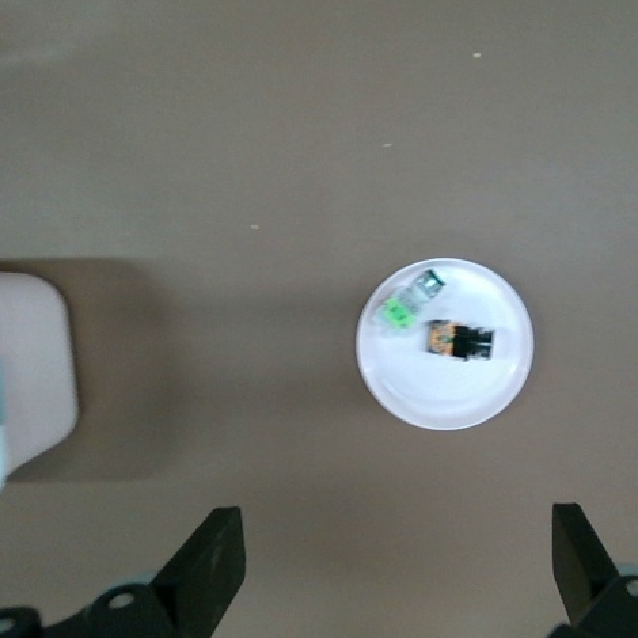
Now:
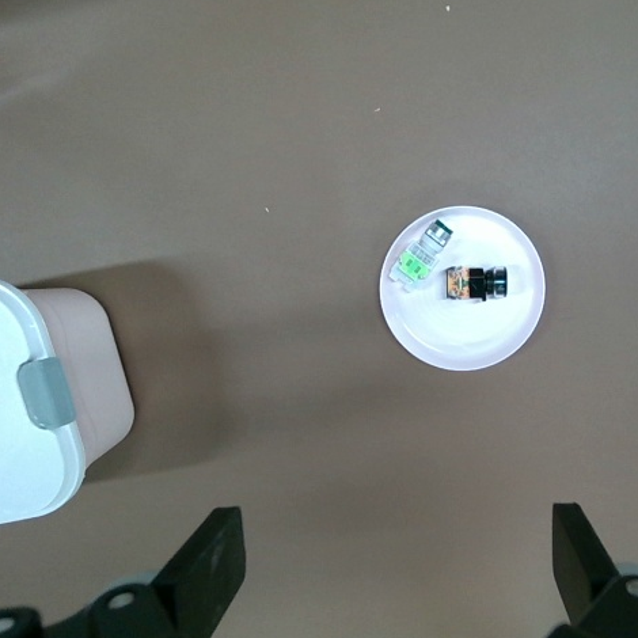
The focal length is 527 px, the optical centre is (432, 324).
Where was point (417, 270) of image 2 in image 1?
[401, 318]
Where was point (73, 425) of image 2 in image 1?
[3, 427]
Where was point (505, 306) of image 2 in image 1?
[487, 368]
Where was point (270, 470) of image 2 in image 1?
[213, 498]
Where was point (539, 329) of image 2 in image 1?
[520, 398]
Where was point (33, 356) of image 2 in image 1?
out of view
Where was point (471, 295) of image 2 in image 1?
[454, 353]
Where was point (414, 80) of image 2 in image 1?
[431, 121]
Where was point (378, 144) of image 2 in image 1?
[382, 180]
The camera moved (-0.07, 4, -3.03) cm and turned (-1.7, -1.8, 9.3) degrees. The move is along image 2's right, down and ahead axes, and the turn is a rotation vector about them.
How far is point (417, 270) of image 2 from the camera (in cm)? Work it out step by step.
In image 1: (401, 318)
Lens distortion: small
With the camera's turn undone = (401, 318) rotated by (1.7, 1.8, -9.3) degrees = (416, 306)
Disparity in y = 306 − 270 = 36 px
Pixels from centre = 306 − 324 = -18 px
Depth = (focal length × move down − pixels from centre × move ahead) / disparity = (527 × 4 − (-18) × (-3.03)) / 36 = (2108 − 54.54) / 36 = 2053.46 / 36 = 57.0 cm
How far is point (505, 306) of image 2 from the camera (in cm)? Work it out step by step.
In image 1: (487, 368)
Lens distortion: small
With the camera's turn undone = (487, 368) rotated by (1.7, 1.8, -9.3) degrees = (509, 342)
Disparity in y = 342 − 306 = 36 px
Pixels from centre = 342 − 324 = 18 px
Depth = (focal length × move down − pixels from centre × move ahead) / disparity = (527 × 4 − 18 × (-3.03)) / 36 = (2108 − (-54.54)) / 36 = 2162.54 / 36 = 60.1 cm
